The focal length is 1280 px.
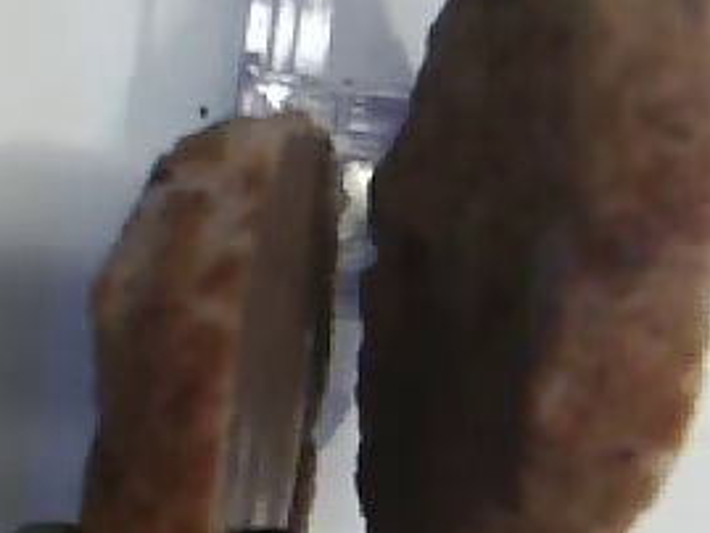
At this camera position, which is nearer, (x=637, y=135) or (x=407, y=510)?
(x=637, y=135)

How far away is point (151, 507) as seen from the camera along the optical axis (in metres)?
0.10

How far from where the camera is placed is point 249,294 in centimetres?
10.7

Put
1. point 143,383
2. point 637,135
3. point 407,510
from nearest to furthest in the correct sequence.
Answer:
point 143,383 → point 637,135 → point 407,510

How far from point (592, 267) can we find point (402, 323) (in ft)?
0.17

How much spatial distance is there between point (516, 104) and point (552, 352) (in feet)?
0.11

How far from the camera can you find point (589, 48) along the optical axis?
4.96 inches

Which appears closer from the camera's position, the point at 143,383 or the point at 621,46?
the point at 143,383

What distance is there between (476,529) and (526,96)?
0.147ft

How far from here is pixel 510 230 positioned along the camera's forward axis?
135 mm

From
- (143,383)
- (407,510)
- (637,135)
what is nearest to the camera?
(143,383)

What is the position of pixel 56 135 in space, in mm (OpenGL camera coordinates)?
(-48, 21, -204)

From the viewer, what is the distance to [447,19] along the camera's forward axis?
0.575 feet

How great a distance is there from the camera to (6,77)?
202mm

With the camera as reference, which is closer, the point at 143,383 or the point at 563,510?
the point at 143,383

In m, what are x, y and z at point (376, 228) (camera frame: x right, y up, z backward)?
(0.003, 0.006, -0.190)

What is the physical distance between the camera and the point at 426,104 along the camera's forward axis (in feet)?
0.58

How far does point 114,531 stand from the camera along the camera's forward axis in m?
0.10

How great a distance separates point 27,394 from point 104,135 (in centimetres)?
4.5

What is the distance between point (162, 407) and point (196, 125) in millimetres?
114

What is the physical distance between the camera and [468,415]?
137 millimetres

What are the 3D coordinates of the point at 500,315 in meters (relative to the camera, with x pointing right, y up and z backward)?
(0.014, -0.005, -0.132)

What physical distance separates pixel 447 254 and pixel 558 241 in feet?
0.11
